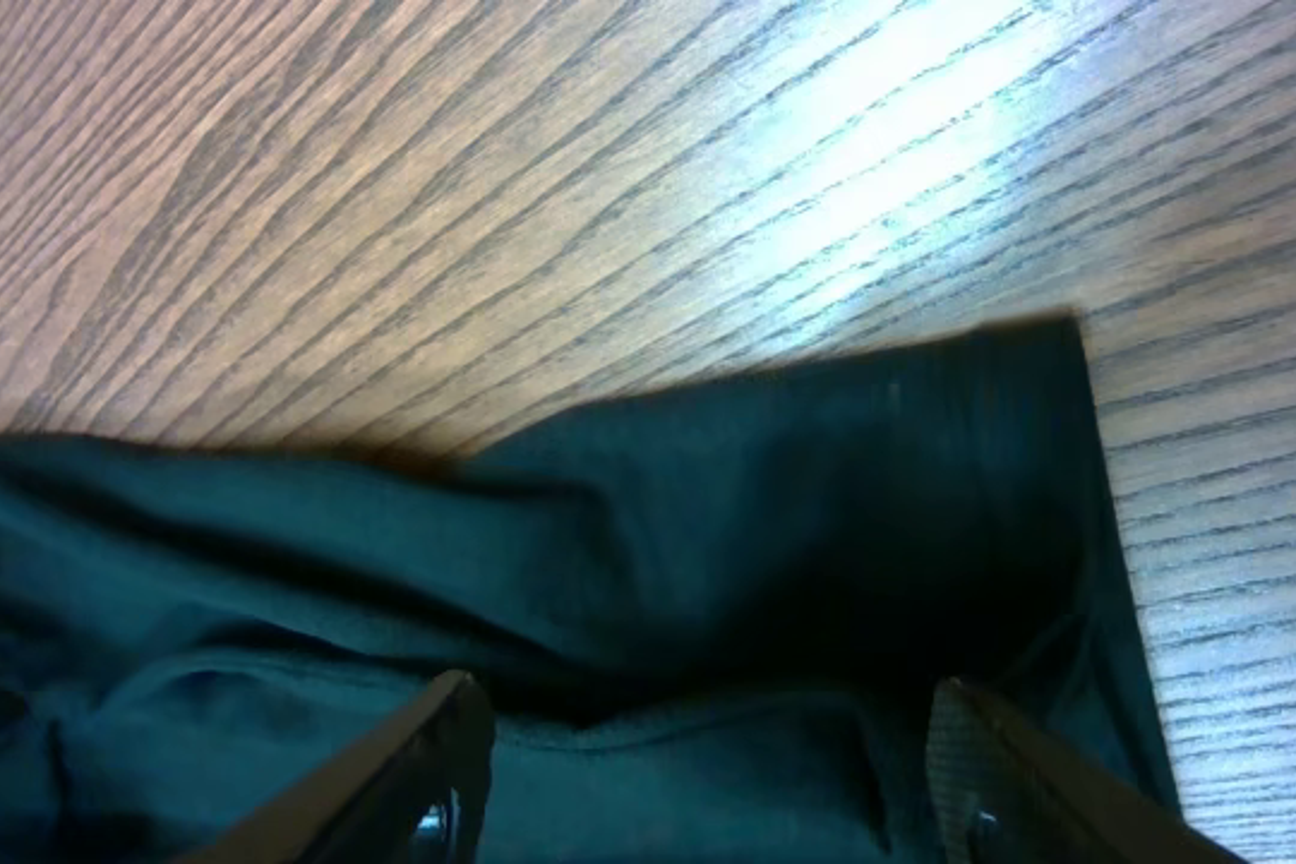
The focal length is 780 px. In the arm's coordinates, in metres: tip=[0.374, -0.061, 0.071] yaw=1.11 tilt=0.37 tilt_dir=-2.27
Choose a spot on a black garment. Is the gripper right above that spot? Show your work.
Black garment: at (711, 567)
Where the gripper would land: (838, 481)
Error right in the image ≈ -0.028 m
Error up in the image ≈ -0.027 m
Image right, in the arm's axes = (cos(yaw), sin(yaw)) = (cos(1.11), sin(1.11)) = (0.445, 0.896)
Image up, in the arm's axes = (-sin(yaw), cos(yaw)) = (-0.896, 0.445)
Move = error right × image right + error up × image up = -0.028 × (0.445, 0.896) + (-0.027) × (-0.896, 0.445) = (0.012, -0.037) m
New position = tip + move = (0.374, -0.061) + (0.012, -0.037) = (0.386, -0.098) m
Length of the move = √(0.012² + (-0.037)²) = 0.039 m
Lined up (within 0.02 m)? 0.039 ≥ 0.02, so no
